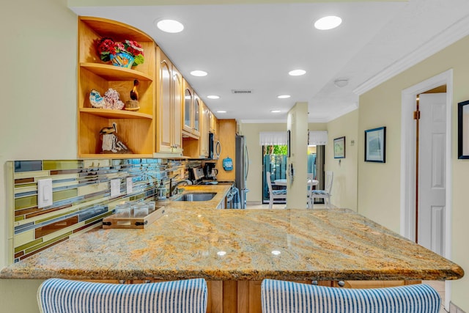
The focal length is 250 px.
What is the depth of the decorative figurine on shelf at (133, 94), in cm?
147.9
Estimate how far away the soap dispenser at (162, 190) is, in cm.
228.1
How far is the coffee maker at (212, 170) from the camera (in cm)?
459.4
